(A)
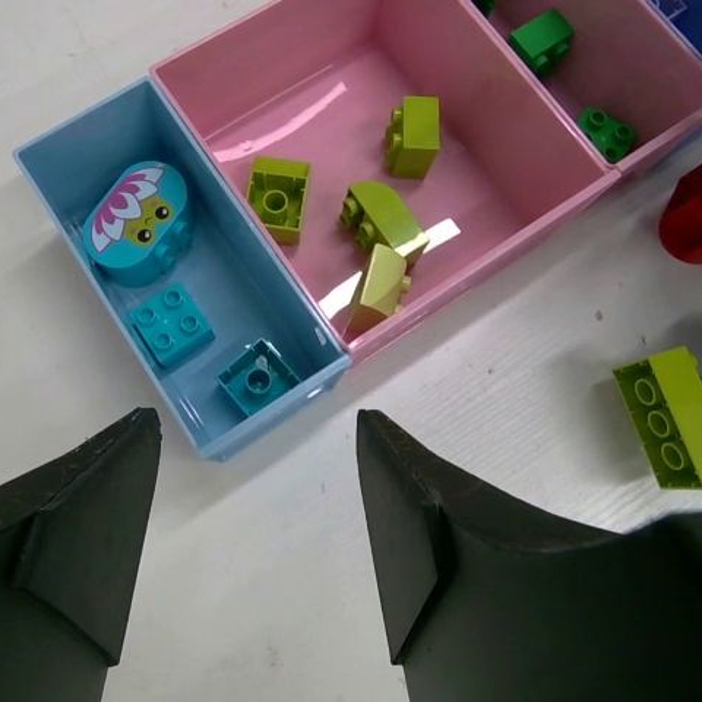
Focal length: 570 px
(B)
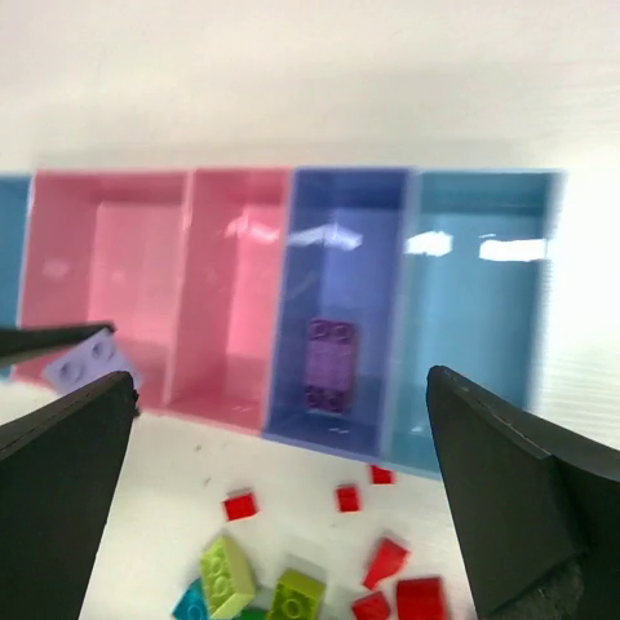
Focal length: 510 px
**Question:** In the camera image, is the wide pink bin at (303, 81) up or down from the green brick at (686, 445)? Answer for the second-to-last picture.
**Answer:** up

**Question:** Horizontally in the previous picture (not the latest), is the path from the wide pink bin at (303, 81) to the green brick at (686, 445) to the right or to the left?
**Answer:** right

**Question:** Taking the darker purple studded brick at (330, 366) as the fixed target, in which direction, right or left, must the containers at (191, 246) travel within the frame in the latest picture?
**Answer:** right

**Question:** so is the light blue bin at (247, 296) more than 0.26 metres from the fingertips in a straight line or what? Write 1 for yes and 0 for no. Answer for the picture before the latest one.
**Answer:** 0

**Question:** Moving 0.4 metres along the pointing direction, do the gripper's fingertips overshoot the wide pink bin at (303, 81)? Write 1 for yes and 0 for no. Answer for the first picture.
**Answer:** 1

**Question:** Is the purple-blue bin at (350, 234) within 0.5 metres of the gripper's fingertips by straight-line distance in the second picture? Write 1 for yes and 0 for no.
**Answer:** 1

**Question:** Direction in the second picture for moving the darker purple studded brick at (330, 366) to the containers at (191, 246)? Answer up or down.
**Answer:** up

